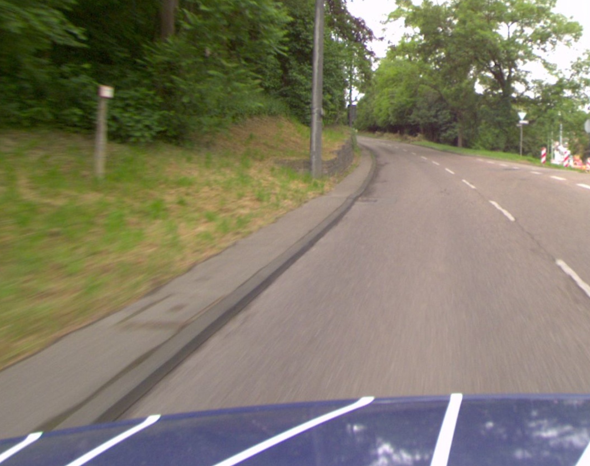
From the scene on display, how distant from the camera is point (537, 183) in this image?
15.8m

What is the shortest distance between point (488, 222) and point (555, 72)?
31349 millimetres

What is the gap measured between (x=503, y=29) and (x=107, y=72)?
33.0m

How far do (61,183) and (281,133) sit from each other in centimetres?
1150

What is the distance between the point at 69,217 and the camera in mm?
8055

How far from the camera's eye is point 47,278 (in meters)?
6.25

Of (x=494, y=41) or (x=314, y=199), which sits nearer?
(x=314, y=199)

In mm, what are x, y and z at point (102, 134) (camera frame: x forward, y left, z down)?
(12536, 3874, -2214)

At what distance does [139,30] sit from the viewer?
20.9 meters

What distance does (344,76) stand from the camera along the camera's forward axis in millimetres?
27011

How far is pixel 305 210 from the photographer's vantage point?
1144cm

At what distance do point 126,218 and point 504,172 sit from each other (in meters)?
16.5

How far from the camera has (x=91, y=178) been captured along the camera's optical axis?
10.7 m

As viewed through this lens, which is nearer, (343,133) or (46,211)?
(46,211)

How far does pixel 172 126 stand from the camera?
14082 mm

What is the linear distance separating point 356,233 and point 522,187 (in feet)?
26.6

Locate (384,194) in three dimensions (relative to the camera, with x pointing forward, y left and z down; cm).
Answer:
(1525, -272, -107)

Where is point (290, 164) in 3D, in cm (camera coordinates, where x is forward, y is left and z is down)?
(1611, 1, -208)

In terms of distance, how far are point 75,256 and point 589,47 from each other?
38.7 m

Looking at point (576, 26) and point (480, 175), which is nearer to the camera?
point (480, 175)

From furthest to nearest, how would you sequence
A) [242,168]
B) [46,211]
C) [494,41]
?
[494,41], [242,168], [46,211]

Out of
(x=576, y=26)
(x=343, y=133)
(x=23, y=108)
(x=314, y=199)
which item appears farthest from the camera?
(x=576, y=26)

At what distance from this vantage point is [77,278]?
6176mm
